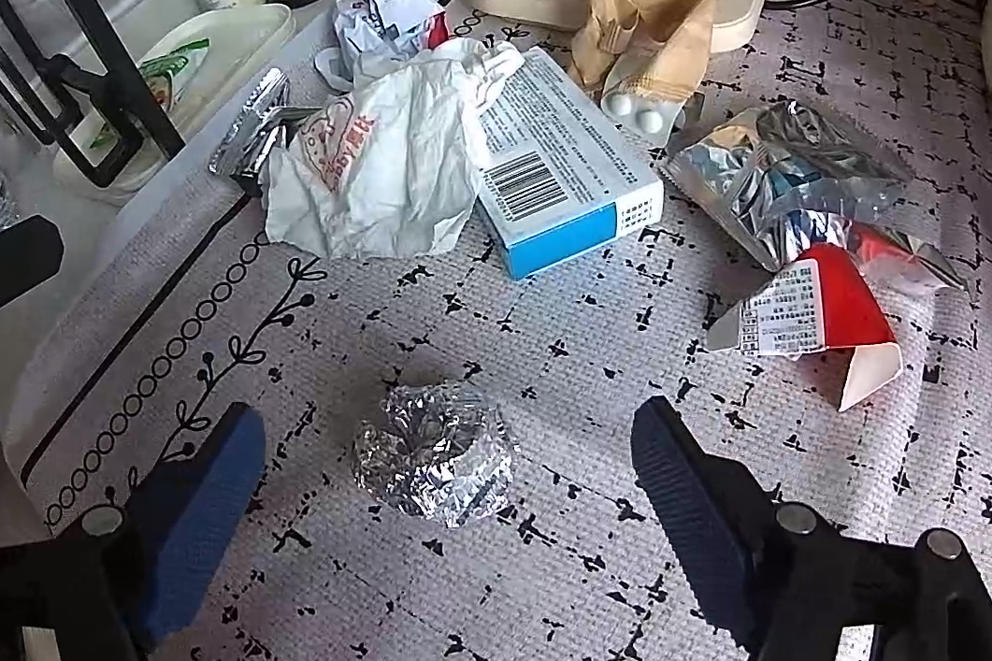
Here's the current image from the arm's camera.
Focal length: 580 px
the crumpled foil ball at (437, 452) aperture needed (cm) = 4
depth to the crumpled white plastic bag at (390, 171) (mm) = 216
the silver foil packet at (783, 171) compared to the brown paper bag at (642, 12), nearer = silver foil packet
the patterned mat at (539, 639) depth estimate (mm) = 135
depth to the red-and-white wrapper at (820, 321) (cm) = 15
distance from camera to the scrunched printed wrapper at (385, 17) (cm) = 27
